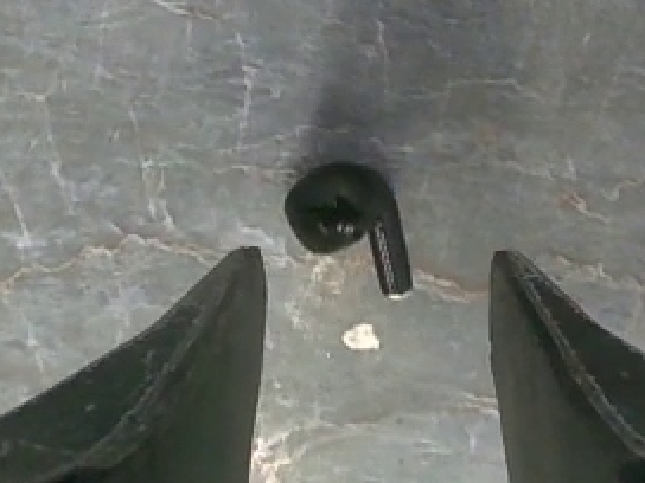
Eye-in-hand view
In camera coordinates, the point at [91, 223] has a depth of 17.2 cm.
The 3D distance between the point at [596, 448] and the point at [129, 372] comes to 4.8 cm.
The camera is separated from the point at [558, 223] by 17.4 cm.
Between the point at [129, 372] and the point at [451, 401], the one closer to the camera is the point at [129, 372].
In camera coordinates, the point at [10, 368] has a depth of 18.7 cm.
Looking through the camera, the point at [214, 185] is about 16.9 cm away.
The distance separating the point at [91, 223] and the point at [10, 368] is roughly 3.6 cm.
